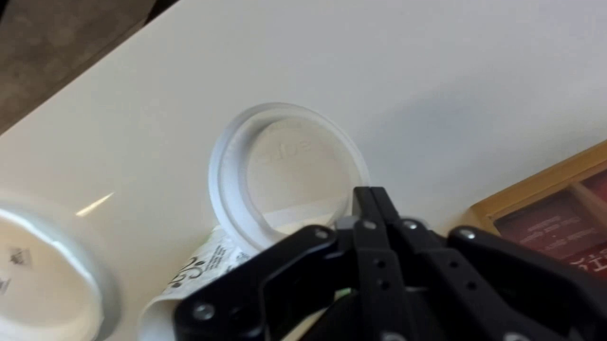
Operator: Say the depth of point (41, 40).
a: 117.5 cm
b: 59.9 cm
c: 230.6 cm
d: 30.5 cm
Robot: a
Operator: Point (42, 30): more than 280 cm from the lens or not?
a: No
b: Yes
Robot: a
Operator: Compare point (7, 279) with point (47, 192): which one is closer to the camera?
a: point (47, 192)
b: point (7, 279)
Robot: a
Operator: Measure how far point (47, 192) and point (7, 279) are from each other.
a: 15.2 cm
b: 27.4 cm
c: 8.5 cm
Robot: a
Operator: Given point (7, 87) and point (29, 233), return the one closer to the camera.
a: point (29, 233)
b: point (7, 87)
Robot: a
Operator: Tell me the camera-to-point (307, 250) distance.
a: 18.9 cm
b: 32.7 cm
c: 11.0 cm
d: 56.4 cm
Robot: c
